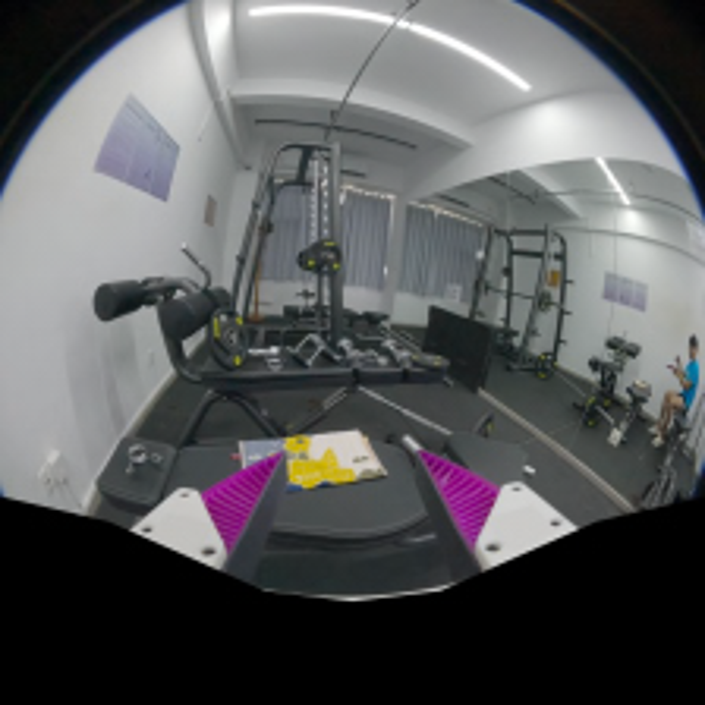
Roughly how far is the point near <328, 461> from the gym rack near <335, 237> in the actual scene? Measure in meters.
2.11 metres.
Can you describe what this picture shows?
A fisheye view of a small gym with weight equipment, a large wall mirror, curtained windows, and two gripper fingers in front of a black padded surface.
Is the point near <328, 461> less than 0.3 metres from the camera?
No.
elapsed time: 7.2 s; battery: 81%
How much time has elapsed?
7.2 s
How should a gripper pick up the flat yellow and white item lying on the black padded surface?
Pinch it gently by an edge and lift it slowly so it doesn't bend or slip.
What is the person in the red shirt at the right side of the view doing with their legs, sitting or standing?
Sitting, but the shirt is blue.
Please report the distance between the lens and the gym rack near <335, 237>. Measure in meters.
2.34 metres.
